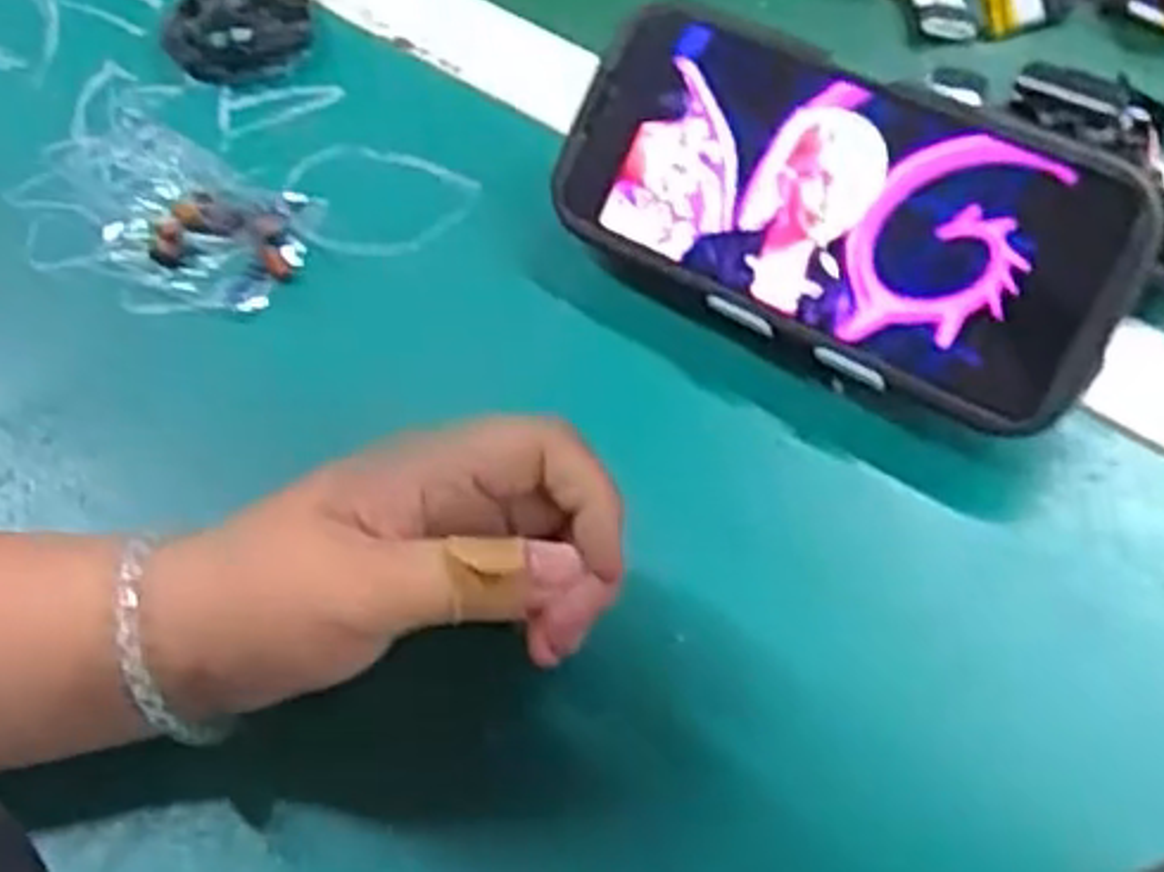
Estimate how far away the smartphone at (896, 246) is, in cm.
42.4
